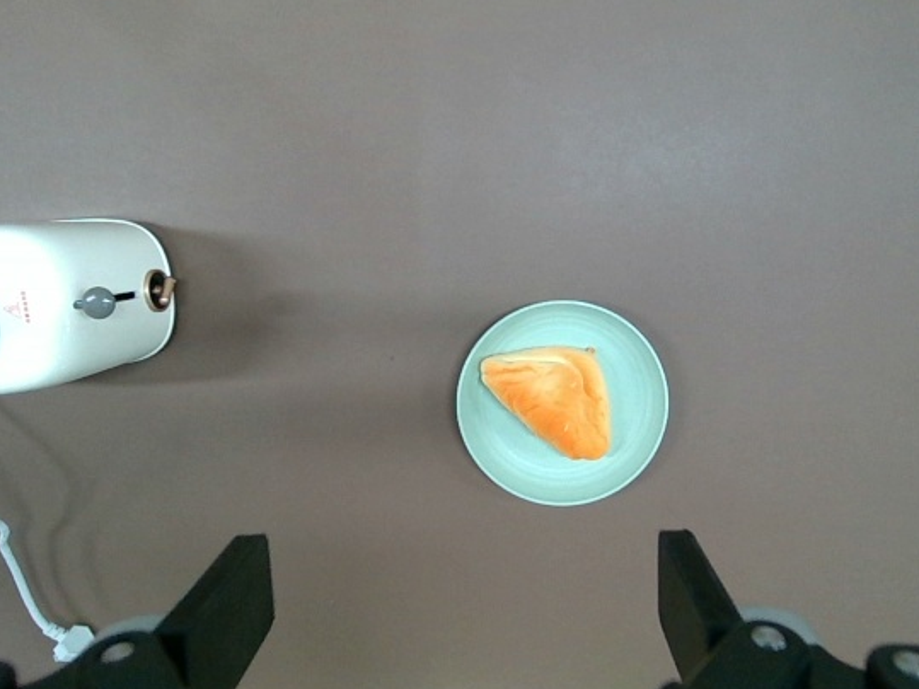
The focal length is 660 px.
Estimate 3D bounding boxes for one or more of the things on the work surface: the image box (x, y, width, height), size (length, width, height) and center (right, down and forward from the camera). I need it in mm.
1. light green plate: [457, 300, 211, 207]; [197, 196, 16]; [99, 57, 638] mm

